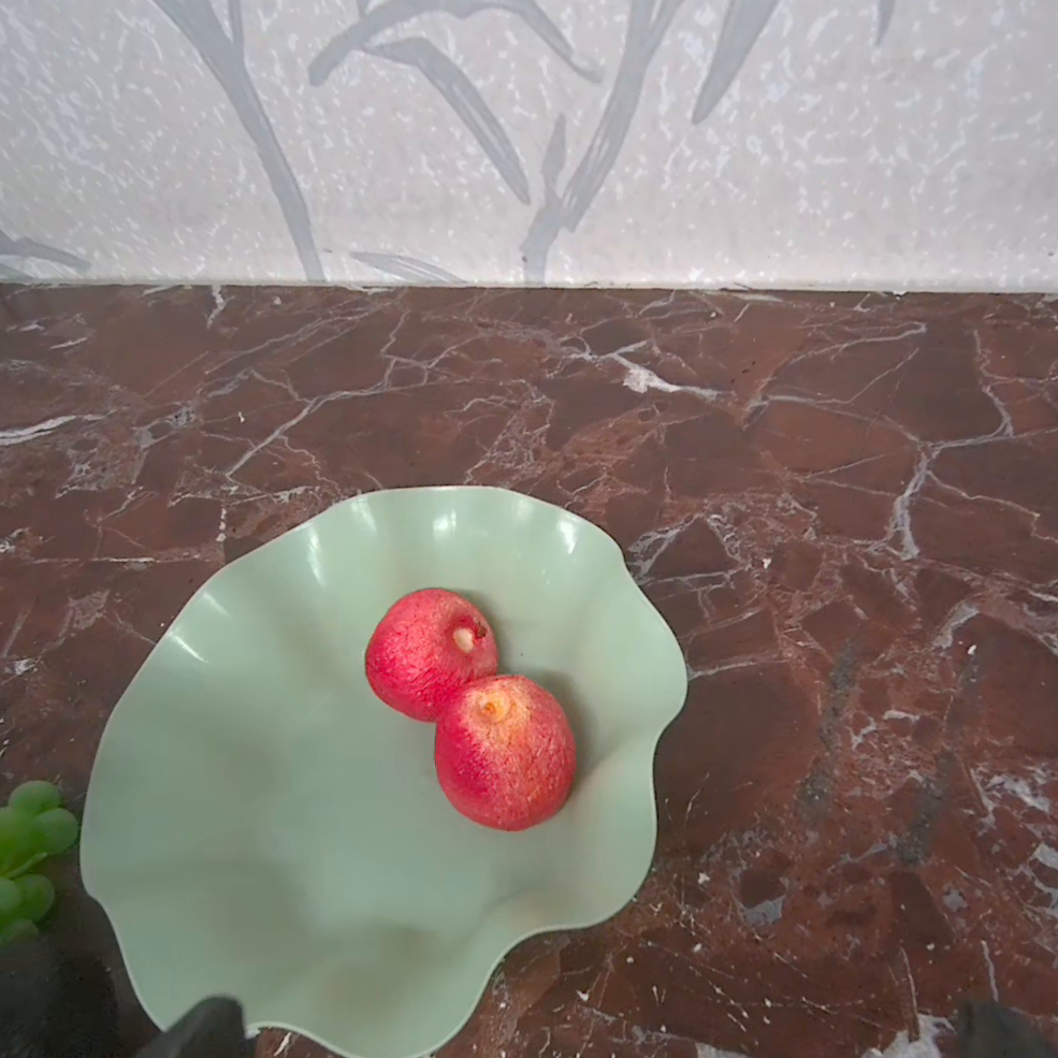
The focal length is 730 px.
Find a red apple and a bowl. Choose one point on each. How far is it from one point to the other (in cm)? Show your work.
Red apple: at (505, 736), depth ≈ 27.5 cm
Bowl: at (290, 874), depth ≈ 30.2 cm
Gap across the image ≈ 10.9 cm
Depth gap = 30.2 - 27.5 = 2.7 cm
Total distance = √(gap across the image² + depth gap²) = √(10.9² + 2.7²) = 11.2 cm
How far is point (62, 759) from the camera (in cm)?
36.0
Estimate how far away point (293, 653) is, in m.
0.339
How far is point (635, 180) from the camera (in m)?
0.523
